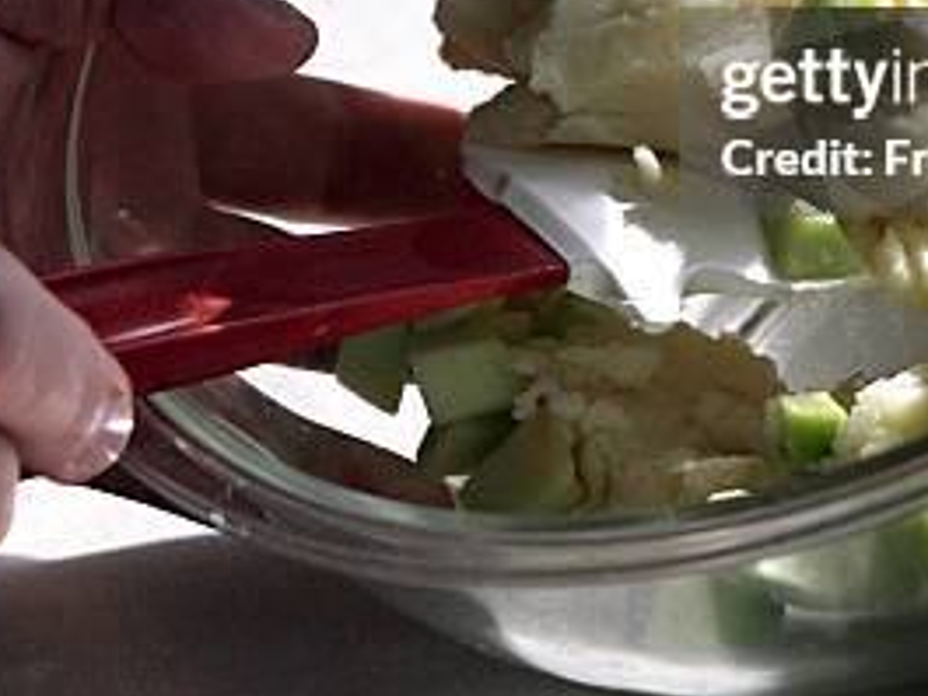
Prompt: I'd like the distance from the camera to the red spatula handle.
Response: ~77.9 centimetres

